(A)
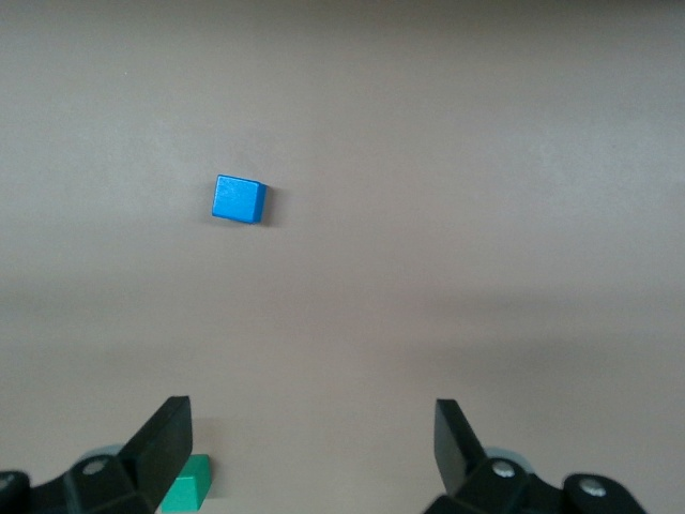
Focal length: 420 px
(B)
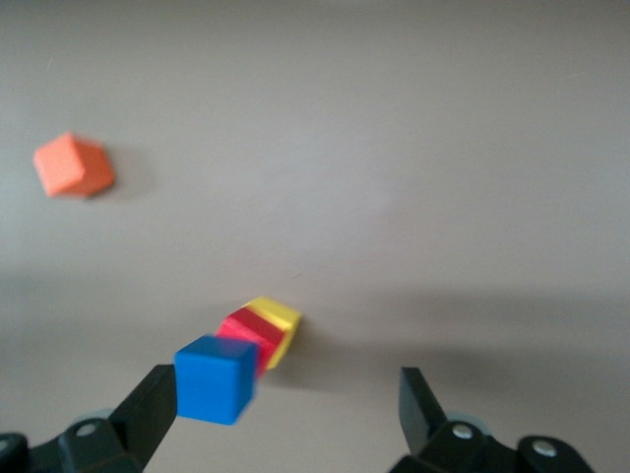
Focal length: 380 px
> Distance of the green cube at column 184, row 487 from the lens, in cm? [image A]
about 52.1 centimeters
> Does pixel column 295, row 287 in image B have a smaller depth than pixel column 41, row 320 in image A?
yes
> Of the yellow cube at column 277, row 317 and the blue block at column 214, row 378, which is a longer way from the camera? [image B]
the yellow cube
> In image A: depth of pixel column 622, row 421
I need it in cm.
about 56.3 centimeters
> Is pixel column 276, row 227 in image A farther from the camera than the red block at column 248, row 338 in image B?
yes
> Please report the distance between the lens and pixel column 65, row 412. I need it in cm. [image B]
about 46.5 centimeters
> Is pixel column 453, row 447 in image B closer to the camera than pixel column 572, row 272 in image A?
yes
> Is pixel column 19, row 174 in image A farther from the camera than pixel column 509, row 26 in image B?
yes
